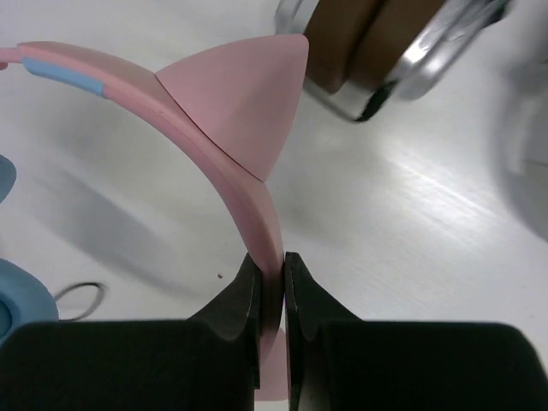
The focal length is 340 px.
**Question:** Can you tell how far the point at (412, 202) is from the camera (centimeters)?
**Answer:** 24.4 cm

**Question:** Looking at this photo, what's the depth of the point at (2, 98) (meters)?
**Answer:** 0.297 m

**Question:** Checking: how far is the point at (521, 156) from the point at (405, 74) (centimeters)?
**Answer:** 11.6 cm

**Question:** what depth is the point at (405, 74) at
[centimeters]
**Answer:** 16.9 cm

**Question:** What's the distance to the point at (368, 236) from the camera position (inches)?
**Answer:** 10.1 in

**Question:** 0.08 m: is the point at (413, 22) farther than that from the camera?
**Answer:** yes

